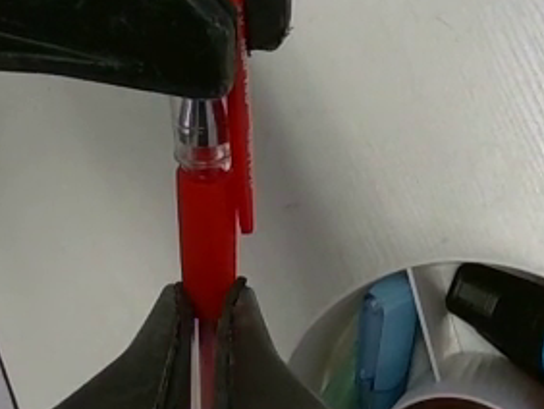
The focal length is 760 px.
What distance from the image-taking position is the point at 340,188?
0.38 m

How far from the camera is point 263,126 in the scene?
0.40 m

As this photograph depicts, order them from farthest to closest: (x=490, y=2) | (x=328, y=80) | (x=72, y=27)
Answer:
(x=328, y=80), (x=490, y=2), (x=72, y=27)

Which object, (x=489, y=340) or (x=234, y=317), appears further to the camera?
(x=489, y=340)

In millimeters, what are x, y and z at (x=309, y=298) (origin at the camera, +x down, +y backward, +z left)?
(47, -384, -19)

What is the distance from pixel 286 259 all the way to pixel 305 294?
0.02 meters

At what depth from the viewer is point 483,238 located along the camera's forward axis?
0.36 metres

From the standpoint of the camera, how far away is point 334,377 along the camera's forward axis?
320 millimetres

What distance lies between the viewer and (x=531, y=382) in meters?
0.29

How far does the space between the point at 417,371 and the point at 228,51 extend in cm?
23.3

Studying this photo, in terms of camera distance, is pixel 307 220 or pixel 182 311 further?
pixel 307 220

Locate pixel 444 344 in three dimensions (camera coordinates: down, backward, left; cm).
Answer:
(5.6, -30.3, -6.9)

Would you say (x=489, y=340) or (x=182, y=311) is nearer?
(x=182, y=311)

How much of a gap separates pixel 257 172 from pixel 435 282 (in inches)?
5.05

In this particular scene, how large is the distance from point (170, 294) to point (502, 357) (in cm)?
22.5

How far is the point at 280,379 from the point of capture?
0.312ft

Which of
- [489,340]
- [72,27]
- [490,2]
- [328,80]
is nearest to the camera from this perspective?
[72,27]

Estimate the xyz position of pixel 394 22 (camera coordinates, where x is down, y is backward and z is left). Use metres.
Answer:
(-0.090, -0.376, -0.060)

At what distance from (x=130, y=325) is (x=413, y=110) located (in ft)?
0.63

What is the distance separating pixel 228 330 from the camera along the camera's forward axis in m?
0.12

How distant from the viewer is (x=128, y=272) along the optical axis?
42.0 centimetres

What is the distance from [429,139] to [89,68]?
276 mm

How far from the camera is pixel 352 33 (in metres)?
0.38
